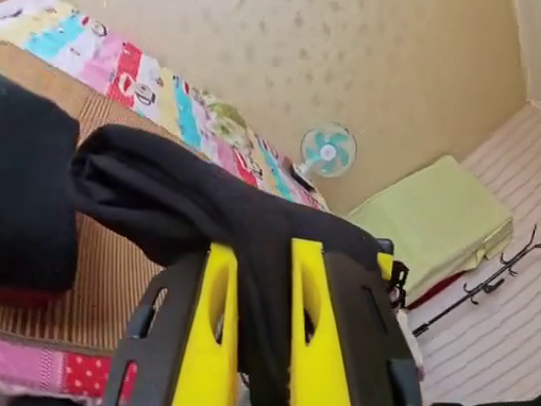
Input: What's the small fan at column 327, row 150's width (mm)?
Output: I'd estimate 393 mm.
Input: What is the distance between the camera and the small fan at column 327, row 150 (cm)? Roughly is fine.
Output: Estimated at 201 cm.
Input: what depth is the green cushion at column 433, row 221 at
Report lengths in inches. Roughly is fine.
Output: Maybe 96 in.
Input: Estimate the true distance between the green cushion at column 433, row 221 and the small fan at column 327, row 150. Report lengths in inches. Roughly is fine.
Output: It comes to 49 in.
